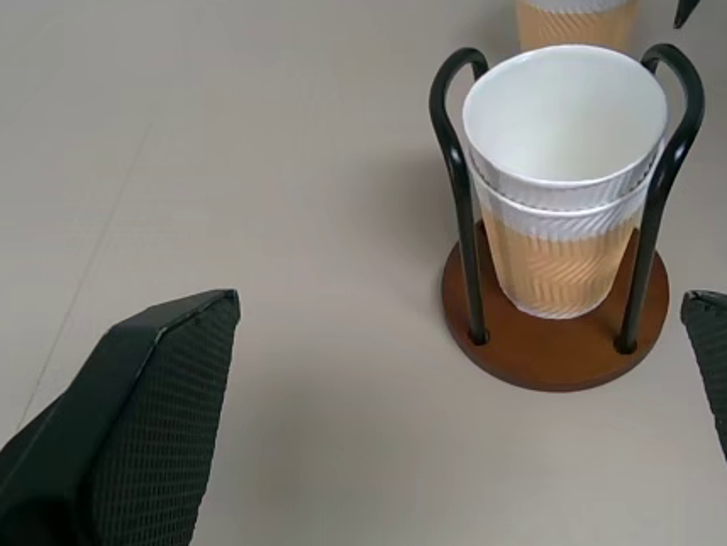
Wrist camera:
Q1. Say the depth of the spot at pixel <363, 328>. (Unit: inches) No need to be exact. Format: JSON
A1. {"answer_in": 13}

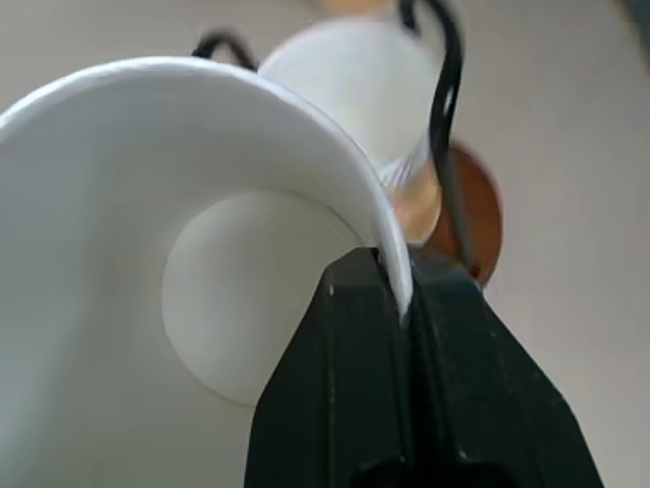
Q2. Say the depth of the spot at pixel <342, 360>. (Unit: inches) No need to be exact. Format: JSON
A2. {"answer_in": 3}

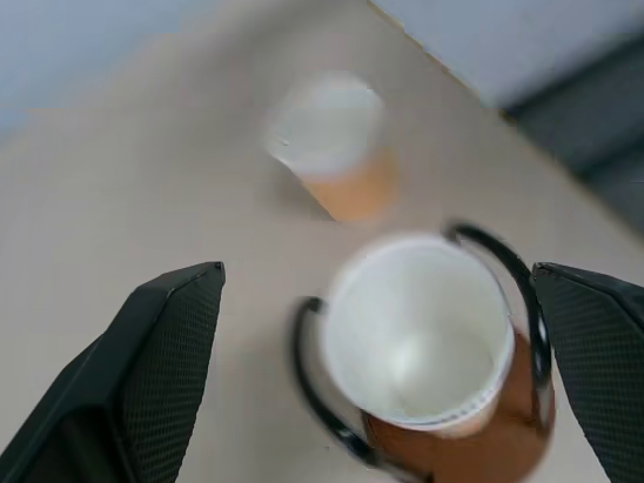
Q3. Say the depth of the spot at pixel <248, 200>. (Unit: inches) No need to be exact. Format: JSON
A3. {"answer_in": 15}

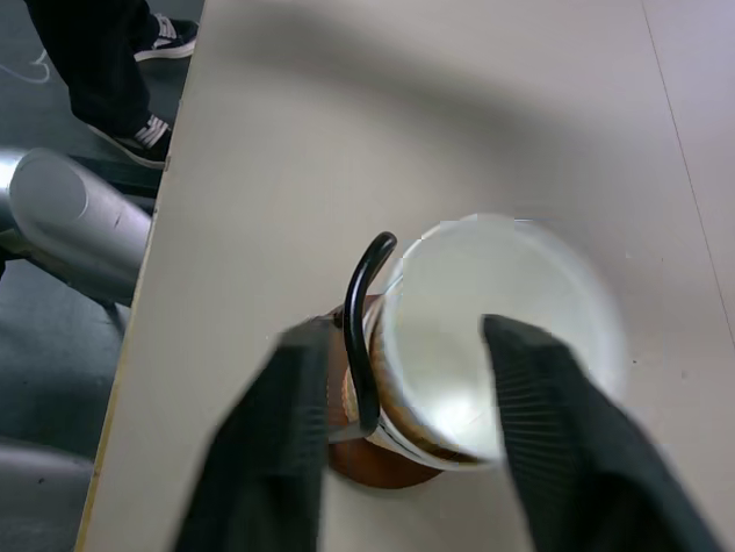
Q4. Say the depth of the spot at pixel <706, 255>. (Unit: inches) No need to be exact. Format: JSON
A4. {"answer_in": 14}

